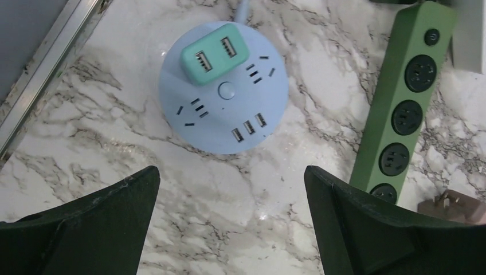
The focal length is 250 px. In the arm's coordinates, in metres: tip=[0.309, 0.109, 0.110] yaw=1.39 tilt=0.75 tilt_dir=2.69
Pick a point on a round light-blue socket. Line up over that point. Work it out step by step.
Round light-blue socket: pixel (226, 109)
Where the gripper would land: (217, 150)
Gap right in the image ~ 0.009 m
Gap up in the image ~ 0.035 m
Image right, in the arm's axes = (cos(yaw), sin(yaw)) = (cos(1.39), sin(1.39)) = (0.180, 0.984)
Image up, in the arm's axes = (-sin(yaw), cos(yaw)) = (-0.984, 0.180)
Move = gap right * image right + gap up * image up = 0.009 * (0.180, 0.984) + 0.035 * (-0.984, 0.180) = (-0.033, 0.015) m
Goal = tip + move = (0.309, 0.109) + (-0.033, 0.015) = (0.276, 0.124) m
Distance to move = sqrt((-0.033)**2 + 0.015**2) = 0.036 m
Lined up already (within 0.02 m)? 0.036 >= 0.02, so no
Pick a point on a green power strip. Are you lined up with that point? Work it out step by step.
Green power strip: pixel (410, 97)
Where the gripper would land: (217, 150)
Gap right in the image ~ 0.196 m
Gap up in the image ~ 0.046 m
Image right, in the arm's axes = (cos(yaw), sin(yaw)) = (cos(1.39), sin(1.39)) = (0.180, 0.984)
Image up, in the arm's axes = (-sin(yaw), cos(yaw)) = (-0.984, 0.180)
Move = gap right * image right + gap up * image up = 0.196 * (0.180, 0.984) + 0.046 * (-0.984, 0.180) = (-0.010, 0.201) m
Goal = tip + move = (0.309, 0.109) + (-0.010, 0.201) = (0.299, 0.310) m
Distance to move = sqrt((-0.010)**2 + 0.201**2) = 0.201 m
Lined up (within 0.02 m)? 0.201 >= 0.02, so no
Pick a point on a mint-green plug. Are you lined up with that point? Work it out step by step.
Mint-green plug: pixel (210, 52)
Where the gripper would land: (217, 150)
Gap right in the image ~ -0.010 m
Gap up in the image ~ 0.071 m
Image right, in the arm's axes = (cos(yaw), sin(yaw)) = (cos(1.39), sin(1.39)) = (0.180, 0.984)
Image up, in the arm's axes = (-sin(yaw), cos(yaw)) = (-0.984, 0.180)
Move = gap right * image right + gap up * image up = -0.010 * (0.180, 0.984) + 0.071 * (-0.984, 0.180) = (-0.072, 0.003) m
Goal = tip + move = (0.309, 0.109) + (-0.072, 0.003) = (0.237, 0.112) m
Distance to move = sqrt((-0.072)**2 + 0.003**2) = 0.072 m
Lined up (within 0.02 m)? 0.072 >= 0.02, so no
